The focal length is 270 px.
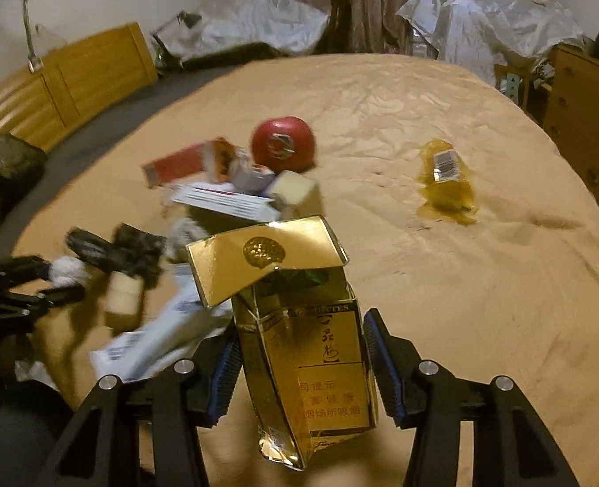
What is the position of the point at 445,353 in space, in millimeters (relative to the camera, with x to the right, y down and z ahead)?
(96, 72, 148)

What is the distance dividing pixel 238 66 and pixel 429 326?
1405 mm

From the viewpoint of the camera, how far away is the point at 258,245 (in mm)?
94

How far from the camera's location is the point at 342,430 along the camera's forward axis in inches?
3.70

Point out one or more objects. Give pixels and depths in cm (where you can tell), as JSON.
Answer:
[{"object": "yellow wrapper", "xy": [448, 178], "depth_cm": 21.8}, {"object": "red round tin", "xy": [283, 143], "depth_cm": 26.7}, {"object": "gold cigarette pack", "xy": [307, 368], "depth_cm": 9.8}, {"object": "wooden headboard", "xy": [65, 81]}]

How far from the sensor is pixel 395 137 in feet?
1.182

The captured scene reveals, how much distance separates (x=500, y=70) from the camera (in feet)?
3.477

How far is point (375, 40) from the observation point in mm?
1707

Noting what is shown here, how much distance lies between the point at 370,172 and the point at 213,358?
273 millimetres

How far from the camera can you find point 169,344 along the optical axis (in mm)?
150

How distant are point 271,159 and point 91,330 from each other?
0.853 feet

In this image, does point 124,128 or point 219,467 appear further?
point 124,128

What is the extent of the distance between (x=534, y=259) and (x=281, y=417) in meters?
0.251

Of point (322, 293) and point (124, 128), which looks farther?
point (124, 128)

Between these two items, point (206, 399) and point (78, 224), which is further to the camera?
point (78, 224)

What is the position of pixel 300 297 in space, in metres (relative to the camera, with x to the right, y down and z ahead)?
(0.000, 0.020, 0.100)

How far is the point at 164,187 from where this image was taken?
13.29 inches

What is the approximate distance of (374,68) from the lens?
74.5 cm
